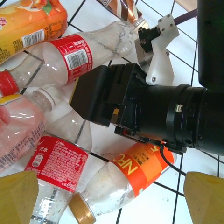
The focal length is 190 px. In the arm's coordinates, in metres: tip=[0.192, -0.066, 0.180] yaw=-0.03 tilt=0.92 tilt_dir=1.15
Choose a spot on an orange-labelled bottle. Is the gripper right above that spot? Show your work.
Orange-labelled bottle: at (142, 175)
Spot straight below the gripper: (60, 181)
Offset right in the image ≈ 0.102 m
Offset up in the image ≈ 0.008 m
Image right, in the arm's axes = (cos(yaw), sin(yaw)) = (cos(-0.03), sin(-0.03)) = (1.000, -0.030)
Image up, in the arm's axes = (-sin(yaw), cos(yaw)) = (0.030, 1.000)
Move = offset right × image right + offset up × image up = 0.102 × (1.000, -0.030) + 0.008 × (0.030, 1.000) = (0.102, 0.005) m
New position = tip + move = (0.192, -0.066) + (0.102, 0.005) = (0.294, -0.061) m
Length of the move = √(0.102² + 0.005²) = 0.102 m
Lined up (within 0.02 m)? 0.102 ≥ 0.02, so no
